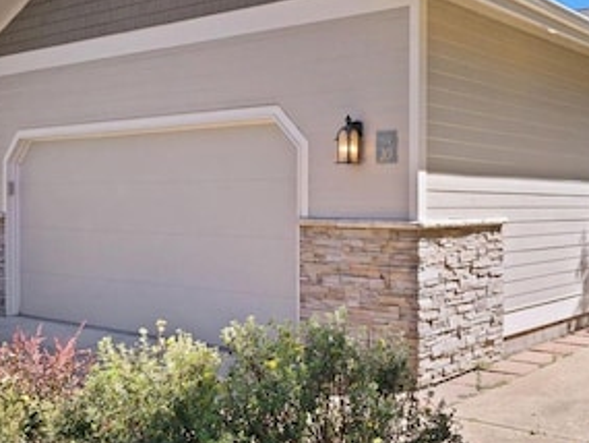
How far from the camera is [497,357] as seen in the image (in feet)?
23.5

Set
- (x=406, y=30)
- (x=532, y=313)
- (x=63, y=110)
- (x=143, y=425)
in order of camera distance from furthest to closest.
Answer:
(x=63, y=110), (x=532, y=313), (x=406, y=30), (x=143, y=425)

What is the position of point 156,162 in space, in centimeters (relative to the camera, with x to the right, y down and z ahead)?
(-152, -66, 891)

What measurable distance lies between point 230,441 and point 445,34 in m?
4.77

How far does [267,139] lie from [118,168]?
8.21 ft

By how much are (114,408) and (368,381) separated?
1.00 m

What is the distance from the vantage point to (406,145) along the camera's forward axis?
630cm

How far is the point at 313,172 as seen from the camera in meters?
7.04

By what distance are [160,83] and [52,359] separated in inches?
168

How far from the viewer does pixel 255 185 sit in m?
7.79

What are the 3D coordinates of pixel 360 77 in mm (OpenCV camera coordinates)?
(598, -1263, 6661)

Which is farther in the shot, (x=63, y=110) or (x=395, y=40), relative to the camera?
(x=63, y=110)

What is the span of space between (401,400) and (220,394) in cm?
72

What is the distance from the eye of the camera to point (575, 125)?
841cm

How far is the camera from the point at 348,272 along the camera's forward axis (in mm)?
6702

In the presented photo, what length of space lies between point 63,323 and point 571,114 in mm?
6845

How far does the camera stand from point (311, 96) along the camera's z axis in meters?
7.06

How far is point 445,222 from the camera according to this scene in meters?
6.40

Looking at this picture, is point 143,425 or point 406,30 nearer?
point 143,425

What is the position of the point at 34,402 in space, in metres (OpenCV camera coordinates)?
(-1.32, 0.94, 4.14)

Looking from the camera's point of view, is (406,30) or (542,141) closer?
(406,30)

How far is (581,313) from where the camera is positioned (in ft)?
28.1

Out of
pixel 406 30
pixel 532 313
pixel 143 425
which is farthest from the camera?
pixel 532 313
